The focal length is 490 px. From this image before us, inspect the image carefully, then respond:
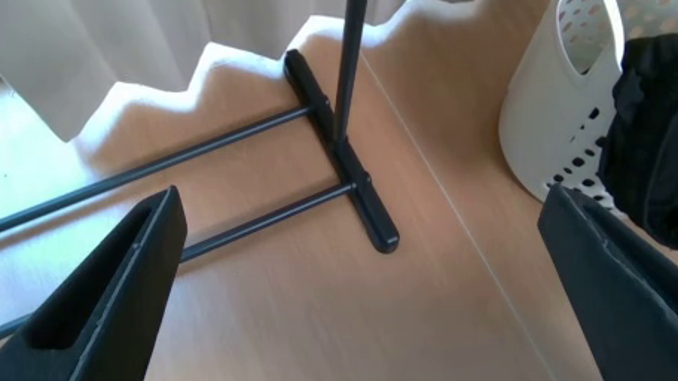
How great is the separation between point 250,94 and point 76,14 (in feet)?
1.02

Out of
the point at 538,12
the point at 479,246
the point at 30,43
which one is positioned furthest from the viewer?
the point at 538,12

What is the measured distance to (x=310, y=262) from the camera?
800 millimetres

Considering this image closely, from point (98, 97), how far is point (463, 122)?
2.127 ft

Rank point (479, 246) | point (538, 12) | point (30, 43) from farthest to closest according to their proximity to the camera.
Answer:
point (538, 12) > point (479, 246) > point (30, 43)

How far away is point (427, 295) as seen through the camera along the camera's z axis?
790 millimetres

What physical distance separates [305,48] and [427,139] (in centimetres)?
29.4

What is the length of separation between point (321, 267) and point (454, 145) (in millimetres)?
338

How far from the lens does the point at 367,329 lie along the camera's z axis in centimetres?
76.0

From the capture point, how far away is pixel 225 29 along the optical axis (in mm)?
875

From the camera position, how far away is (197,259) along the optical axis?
789 millimetres

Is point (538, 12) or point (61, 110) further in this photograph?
point (538, 12)

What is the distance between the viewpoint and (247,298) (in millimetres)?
768

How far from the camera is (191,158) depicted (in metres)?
0.85

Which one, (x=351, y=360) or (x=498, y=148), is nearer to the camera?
(x=351, y=360)

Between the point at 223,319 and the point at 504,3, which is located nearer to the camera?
the point at 223,319

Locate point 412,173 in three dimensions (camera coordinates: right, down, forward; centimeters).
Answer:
(13.1, -2.9, 88.2)

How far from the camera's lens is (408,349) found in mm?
750

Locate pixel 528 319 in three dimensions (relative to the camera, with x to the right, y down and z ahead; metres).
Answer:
(0.307, 0.209, 0.782)

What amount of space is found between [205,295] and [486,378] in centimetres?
45.8

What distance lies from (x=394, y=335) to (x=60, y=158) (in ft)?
2.10

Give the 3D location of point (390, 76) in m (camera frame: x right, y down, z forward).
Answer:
(0.099, -0.219, 0.966)

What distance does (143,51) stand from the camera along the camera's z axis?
0.77m
